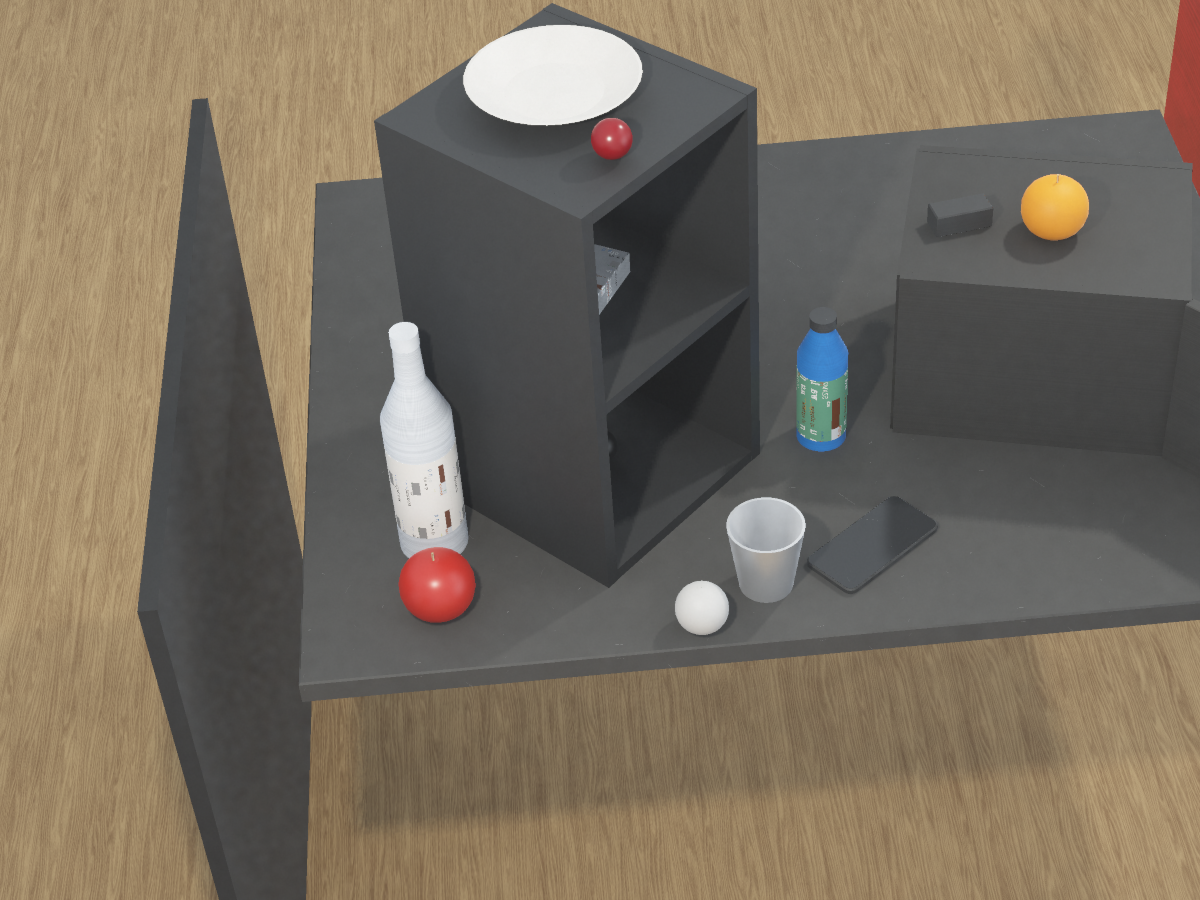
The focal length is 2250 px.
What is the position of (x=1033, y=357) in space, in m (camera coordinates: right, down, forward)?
(0.476, -0.101, 2.466)

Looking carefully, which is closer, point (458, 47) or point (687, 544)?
point (687, 544)

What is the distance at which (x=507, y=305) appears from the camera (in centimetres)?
224.9

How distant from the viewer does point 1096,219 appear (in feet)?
8.152

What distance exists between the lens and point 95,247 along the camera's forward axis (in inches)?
169.99

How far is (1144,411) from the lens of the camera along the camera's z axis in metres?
2.487

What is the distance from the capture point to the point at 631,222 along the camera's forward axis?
2460 millimetres

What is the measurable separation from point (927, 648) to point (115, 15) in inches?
98.37

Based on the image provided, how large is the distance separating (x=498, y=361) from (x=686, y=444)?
32.8 cm

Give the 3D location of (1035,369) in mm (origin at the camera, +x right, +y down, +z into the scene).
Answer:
(480, -89, 2477)

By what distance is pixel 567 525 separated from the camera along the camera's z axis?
2.409 meters

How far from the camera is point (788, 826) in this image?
3.217 m

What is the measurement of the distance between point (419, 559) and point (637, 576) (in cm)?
24.1

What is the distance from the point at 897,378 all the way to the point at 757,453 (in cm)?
18.0

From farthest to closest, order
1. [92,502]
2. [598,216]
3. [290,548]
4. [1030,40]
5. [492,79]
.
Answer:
[1030,40], [92,502], [290,548], [492,79], [598,216]

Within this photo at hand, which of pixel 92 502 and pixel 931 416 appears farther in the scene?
pixel 92 502

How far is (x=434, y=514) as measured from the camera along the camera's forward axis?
241.4 cm

